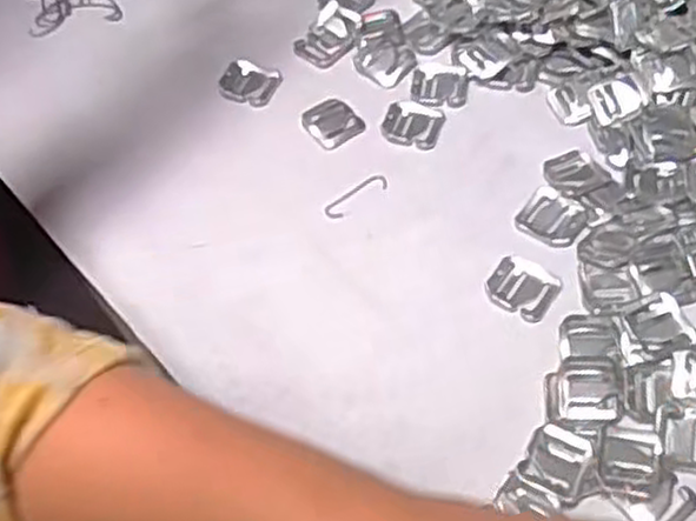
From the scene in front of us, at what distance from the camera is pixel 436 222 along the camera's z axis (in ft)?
1.633

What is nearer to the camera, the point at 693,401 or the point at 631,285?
the point at 693,401

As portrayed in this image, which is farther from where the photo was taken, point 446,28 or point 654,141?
point 446,28

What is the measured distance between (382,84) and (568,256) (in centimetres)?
17.7

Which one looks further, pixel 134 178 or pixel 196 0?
pixel 196 0

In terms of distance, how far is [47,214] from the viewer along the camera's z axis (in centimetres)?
54.3

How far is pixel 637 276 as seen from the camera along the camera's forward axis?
45.5 cm

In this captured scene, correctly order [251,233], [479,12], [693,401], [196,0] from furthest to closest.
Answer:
1. [196,0]
2. [479,12]
3. [251,233]
4. [693,401]

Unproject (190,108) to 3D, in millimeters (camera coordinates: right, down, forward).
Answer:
(-100, -98, 577)

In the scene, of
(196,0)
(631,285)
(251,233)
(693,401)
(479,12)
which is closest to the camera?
(693,401)

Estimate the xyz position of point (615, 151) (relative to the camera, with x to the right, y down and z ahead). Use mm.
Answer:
(159, -65, 507)

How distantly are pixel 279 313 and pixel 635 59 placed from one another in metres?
0.268

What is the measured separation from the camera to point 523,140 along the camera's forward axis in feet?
1.722

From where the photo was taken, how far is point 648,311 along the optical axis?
439 mm

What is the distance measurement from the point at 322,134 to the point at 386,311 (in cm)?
13.7

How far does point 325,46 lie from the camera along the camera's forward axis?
0.587 m

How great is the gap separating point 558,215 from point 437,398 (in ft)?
0.430

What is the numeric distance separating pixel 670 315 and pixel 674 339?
13 mm

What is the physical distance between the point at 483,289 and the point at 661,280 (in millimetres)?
95

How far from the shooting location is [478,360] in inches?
17.44

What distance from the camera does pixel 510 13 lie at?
0.564m

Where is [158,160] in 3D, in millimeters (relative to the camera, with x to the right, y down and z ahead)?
(-116, -62, 557)

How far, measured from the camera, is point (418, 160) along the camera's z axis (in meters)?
0.531
